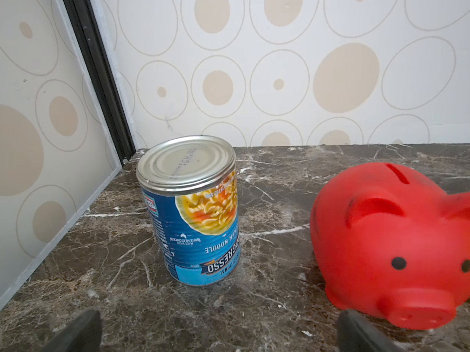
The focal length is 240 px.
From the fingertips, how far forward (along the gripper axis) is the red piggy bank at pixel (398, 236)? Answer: 5.3 centimetres
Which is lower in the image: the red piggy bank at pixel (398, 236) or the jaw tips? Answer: the jaw tips
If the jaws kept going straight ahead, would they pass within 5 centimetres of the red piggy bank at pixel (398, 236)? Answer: no
